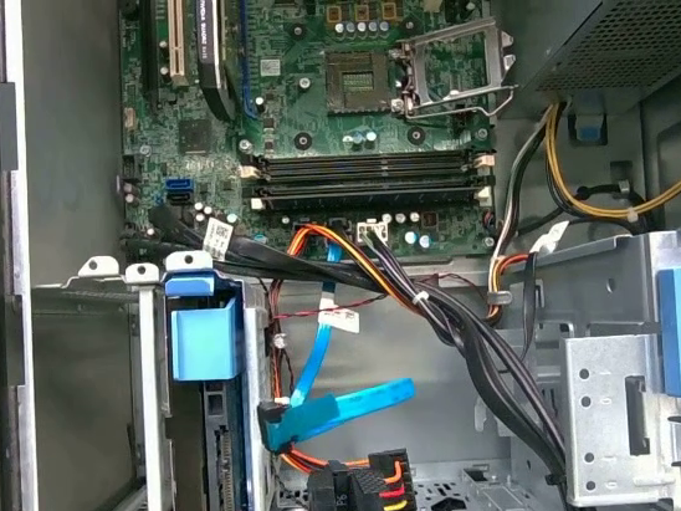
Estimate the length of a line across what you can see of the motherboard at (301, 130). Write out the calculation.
Real span ≈ 24.4 cm
Edges: (124, 130), (492, 130)
Span in the image = 492 − 124 = 368 px
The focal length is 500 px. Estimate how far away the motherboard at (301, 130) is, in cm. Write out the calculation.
Distance = focal length × real span ÷ span in the image = 500 × 24.4 ÷ 368 = 33.2 cm
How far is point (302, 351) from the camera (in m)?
0.336
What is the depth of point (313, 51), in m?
0.327
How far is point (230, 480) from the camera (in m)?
0.188
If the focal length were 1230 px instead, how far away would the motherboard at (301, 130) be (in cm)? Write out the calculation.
Distance = focal length × real span ÷ span in the image = 1230 × 24.4 ÷ 368 = 81.6 cm
